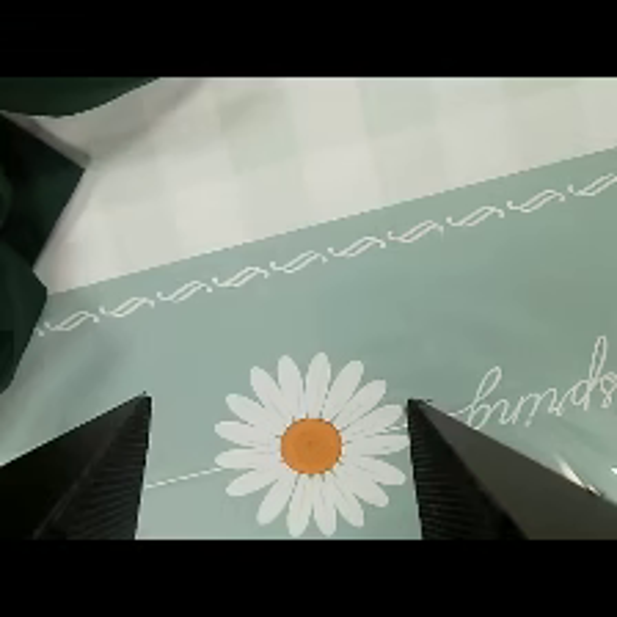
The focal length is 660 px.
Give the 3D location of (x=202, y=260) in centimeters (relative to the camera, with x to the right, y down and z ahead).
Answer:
(-4.8, -3.3, 37.4)

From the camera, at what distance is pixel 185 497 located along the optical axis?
0.41m

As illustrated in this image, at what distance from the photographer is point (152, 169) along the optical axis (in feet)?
1.19

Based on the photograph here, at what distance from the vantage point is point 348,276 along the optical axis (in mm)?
376

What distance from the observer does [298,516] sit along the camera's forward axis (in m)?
0.41

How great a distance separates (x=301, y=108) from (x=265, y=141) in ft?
0.09

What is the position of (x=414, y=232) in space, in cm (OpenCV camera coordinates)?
(7.1, -4.8, 36.8)

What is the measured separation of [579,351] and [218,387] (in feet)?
0.69

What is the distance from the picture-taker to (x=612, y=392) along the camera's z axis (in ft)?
1.27

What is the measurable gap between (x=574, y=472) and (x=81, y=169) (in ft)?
1.10

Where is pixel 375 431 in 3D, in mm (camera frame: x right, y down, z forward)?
(53, 67, 394)

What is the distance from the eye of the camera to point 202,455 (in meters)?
0.40

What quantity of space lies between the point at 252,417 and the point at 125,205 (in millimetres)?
142

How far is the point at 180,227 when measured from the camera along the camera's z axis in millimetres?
370

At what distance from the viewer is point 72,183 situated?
0.36 m

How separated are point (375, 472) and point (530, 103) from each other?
22.6 centimetres

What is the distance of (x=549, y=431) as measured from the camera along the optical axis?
39.4 centimetres

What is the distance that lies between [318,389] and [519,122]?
0.18 meters
